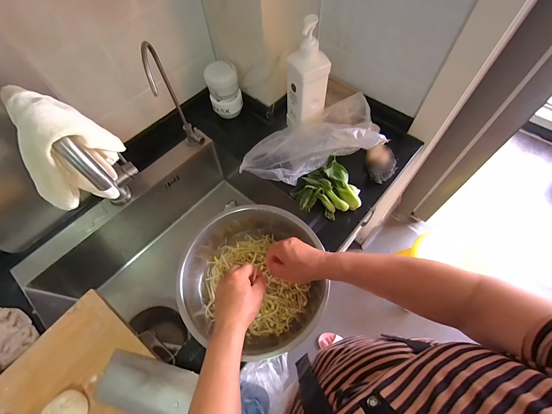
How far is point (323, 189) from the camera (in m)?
0.596
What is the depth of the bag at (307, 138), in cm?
65.9
